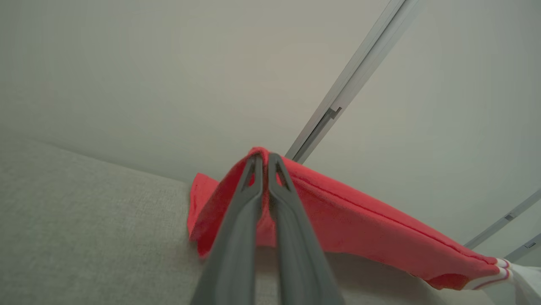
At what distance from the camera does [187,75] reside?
0.439m

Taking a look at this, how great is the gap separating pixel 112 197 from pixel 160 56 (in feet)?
1.085

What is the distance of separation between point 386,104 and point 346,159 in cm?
18.5

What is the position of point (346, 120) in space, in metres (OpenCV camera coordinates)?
(0.205, -0.075, 0.545)

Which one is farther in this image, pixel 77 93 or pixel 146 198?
pixel 77 93

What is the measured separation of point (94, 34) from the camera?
37.8cm

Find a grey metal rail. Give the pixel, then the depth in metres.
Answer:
(350, 81), 0.493 metres

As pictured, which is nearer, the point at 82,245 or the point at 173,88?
the point at 82,245

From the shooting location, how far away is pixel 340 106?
20.65 inches

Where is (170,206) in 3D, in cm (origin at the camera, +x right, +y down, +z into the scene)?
(-10.3, 6.0, 21.5)

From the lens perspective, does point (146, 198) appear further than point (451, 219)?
No

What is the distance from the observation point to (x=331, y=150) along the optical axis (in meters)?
0.592

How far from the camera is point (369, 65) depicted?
47.4cm

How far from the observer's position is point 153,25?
38.4cm

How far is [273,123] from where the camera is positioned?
52.3 cm

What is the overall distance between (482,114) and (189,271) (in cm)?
82.1

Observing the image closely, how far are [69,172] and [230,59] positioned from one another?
339 millimetres

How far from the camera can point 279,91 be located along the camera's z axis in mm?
481
